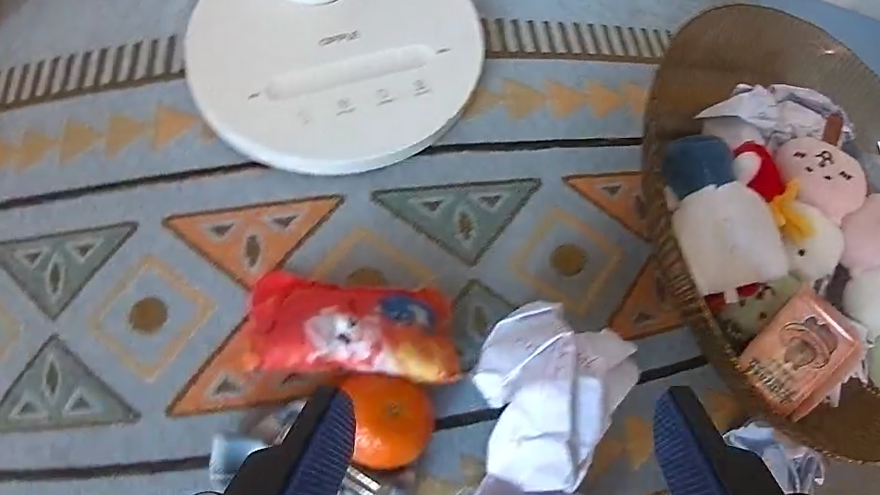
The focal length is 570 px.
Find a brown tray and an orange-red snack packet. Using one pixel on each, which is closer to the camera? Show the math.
Brown tray: pixel (727, 45), depth ≈ 29.4 cm
Orange-red snack packet: pixel (307, 325), depth ≈ 19.9 cm
Comparison: 19.9 < 29.4
Closer: orange-red snack packet
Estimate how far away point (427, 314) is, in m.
0.232
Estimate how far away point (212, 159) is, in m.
0.243
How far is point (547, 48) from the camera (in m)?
0.325
